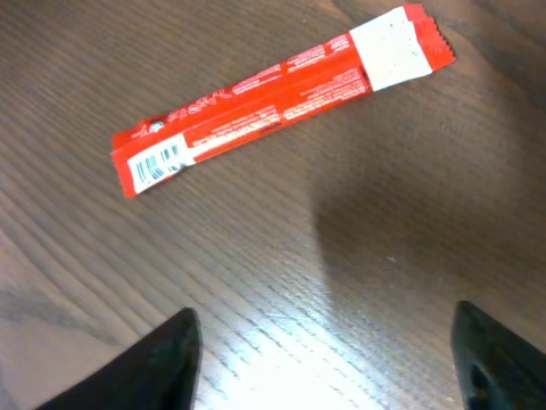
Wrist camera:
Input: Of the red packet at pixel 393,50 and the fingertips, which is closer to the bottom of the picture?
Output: The fingertips
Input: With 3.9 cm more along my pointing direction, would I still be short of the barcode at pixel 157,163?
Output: Yes
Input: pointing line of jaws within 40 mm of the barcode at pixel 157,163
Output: No
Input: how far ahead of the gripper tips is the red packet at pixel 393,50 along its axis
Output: Around 9.4 cm
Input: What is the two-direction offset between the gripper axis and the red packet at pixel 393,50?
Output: 3.0 cm right / 6.5 cm up
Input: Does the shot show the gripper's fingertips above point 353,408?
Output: Yes
